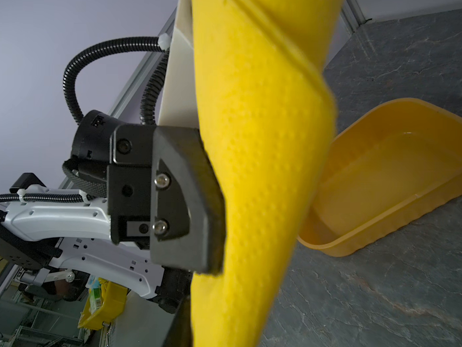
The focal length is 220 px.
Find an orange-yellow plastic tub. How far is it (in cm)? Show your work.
Position in the image: (403, 159)
Endpoints: (355, 122), (409, 222)
Size in the image = √((409 - 355)² + (222 - 122)²) = 114 px
Actual size ≈ 16.9 cm
Depth = focal length × actual size / size in the image = 220 × 16.9 / 114 = 32.6 cm
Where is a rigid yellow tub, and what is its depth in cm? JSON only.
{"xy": [113, 291], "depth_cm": 80.7}
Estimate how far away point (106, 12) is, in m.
0.515
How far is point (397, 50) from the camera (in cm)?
47.4
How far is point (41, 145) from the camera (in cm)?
59.9
